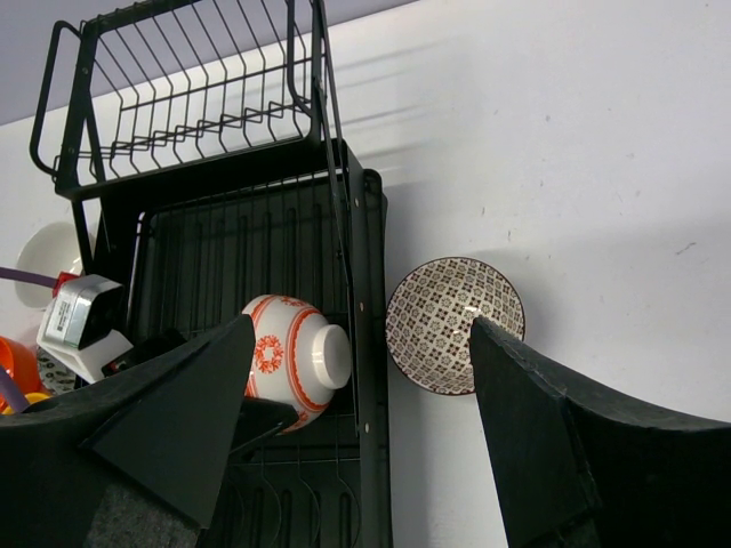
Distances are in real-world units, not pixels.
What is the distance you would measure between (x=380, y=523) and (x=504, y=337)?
29.8cm

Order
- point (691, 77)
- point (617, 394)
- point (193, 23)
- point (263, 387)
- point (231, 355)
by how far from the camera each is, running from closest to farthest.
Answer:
point (617, 394), point (231, 355), point (263, 387), point (691, 77), point (193, 23)

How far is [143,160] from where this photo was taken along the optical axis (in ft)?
2.05

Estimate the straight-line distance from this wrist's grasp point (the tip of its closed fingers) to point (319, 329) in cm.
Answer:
19.9

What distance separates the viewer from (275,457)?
1.394ft

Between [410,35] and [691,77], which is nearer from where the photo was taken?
[691,77]

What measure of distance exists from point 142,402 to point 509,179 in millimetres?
432

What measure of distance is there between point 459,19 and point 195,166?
14.04 inches

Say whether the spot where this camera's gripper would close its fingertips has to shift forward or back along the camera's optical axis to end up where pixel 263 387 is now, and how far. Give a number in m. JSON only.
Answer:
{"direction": "forward", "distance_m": 0.168}

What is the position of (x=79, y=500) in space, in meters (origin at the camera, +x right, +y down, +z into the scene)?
(-0.043, 0.034, 0.065)

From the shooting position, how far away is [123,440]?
0.246ft

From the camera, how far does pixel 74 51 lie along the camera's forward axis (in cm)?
61.3

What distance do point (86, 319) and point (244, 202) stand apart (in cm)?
24.2

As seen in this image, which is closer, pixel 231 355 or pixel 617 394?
pixel 617 394

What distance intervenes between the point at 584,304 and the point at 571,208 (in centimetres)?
9.4

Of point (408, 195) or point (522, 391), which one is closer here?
point (522, 391)

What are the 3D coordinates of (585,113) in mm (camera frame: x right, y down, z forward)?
(213, -160, 452)

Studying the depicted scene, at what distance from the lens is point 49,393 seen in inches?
20.71

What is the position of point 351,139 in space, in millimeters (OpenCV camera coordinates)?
(-28, -154, 527)

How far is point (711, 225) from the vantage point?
0.39m

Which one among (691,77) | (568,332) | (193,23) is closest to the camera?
(568,332)

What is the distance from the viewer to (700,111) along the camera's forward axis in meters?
0.42

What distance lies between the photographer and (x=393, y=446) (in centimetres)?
41.9

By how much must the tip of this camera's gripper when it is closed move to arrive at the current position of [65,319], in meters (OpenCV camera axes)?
(-0.198, 0.013, 0.144)

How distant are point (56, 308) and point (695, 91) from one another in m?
0.57

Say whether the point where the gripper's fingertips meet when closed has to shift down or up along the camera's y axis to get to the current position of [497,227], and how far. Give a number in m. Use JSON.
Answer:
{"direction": "up", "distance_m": 0.061}

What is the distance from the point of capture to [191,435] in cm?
10.1
